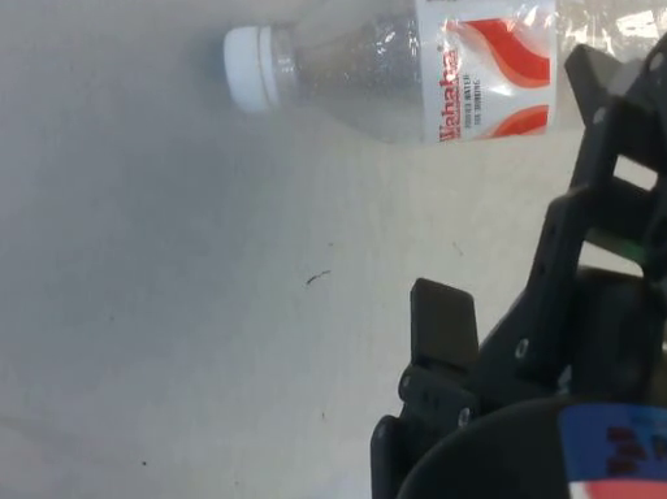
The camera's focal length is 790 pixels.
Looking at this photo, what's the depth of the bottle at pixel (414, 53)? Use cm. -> 28.0 cm from the camera.
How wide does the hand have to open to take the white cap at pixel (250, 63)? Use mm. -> Around 18 mm across.
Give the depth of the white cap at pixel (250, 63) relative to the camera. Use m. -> Somewhere near 0.296 m.
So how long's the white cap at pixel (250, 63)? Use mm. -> 31 mm.
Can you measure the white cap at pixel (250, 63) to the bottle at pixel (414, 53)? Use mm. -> I get 63 mm.
